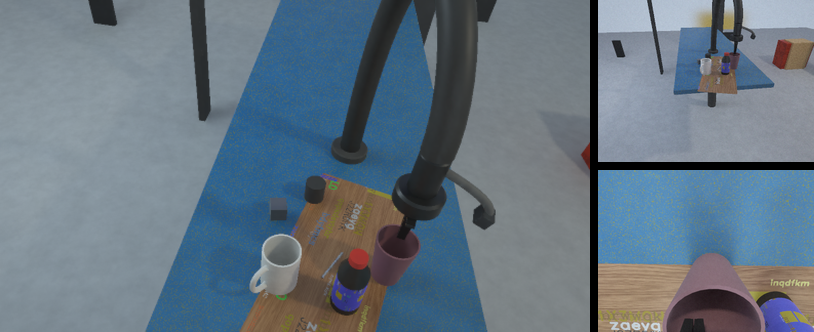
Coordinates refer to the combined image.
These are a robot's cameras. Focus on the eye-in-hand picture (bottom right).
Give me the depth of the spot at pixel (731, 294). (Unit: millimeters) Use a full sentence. In camera coordinates, the spot at pixel (731, 294) has a depth of 197mm.
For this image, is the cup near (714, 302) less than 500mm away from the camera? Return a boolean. True
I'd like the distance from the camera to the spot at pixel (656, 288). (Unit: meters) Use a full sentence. From the viewpoint of this photo, the spot at pixel (656, 288) is 0.231m away.
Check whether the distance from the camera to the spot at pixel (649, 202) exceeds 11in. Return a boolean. False
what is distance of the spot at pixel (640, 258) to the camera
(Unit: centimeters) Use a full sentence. Measured from the camera, the spot at pixel (640, 258) is 21.7cm away.
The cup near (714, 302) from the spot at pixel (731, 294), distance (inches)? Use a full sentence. distance from the cup near (714, 302) to the spot at pixel (731, 294) is roughly 0.9in
